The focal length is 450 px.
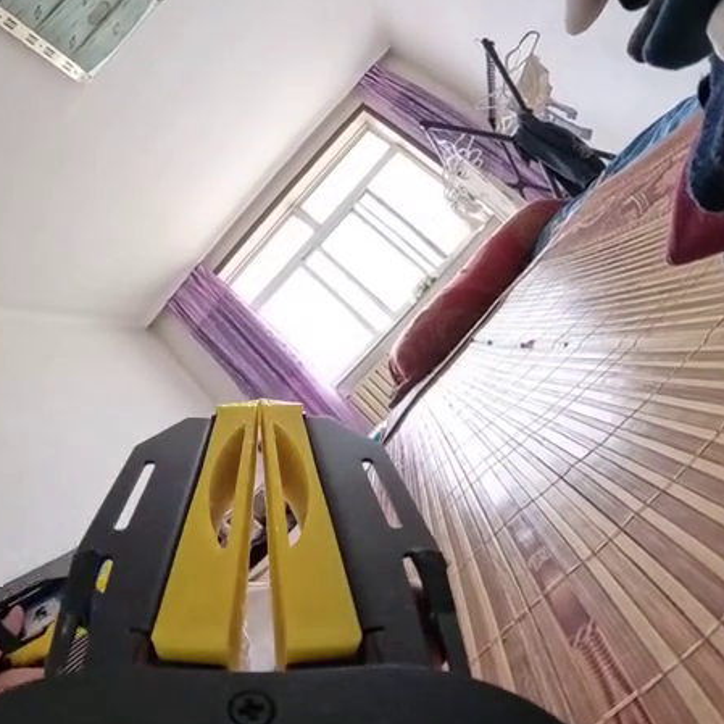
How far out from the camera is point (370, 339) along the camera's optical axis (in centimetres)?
426.8

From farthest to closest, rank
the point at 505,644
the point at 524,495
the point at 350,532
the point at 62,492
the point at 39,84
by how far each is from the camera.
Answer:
the point at 62,492 → the point at 39,84 → the point at 524,495 → the point at 505,644 → the point at 350,532

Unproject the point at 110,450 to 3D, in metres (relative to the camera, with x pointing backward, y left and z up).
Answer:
(-2.821, 1.744, -0.641)

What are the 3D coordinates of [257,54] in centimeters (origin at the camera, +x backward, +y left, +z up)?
(-274.8, 65.4, 220.7)

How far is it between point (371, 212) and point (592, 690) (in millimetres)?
4365

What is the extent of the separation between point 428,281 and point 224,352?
2.062 meters

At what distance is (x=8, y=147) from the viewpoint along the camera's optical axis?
1.788m

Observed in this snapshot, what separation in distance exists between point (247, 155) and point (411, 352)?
3069mm

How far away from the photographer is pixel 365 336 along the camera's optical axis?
14.050ft

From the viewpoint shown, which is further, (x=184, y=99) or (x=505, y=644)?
(x=184, y=99)

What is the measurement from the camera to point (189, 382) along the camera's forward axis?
14.152 feet

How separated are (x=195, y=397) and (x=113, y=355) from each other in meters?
0.964

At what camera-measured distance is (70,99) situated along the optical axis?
190.1cm

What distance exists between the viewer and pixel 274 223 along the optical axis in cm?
432.2

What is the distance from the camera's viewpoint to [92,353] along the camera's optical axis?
3301mm

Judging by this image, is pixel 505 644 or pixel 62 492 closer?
pixel 505 644

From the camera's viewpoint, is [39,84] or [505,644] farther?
[39,84]

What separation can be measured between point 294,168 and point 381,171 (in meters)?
0.839

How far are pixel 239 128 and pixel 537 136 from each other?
2223mm

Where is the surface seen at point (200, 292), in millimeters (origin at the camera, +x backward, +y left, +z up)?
(-4335, 1610, 708)

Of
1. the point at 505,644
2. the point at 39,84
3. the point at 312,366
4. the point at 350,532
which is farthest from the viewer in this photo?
the point at 312,366

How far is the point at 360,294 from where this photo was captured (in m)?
4.263

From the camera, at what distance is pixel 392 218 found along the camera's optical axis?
414.8 cm
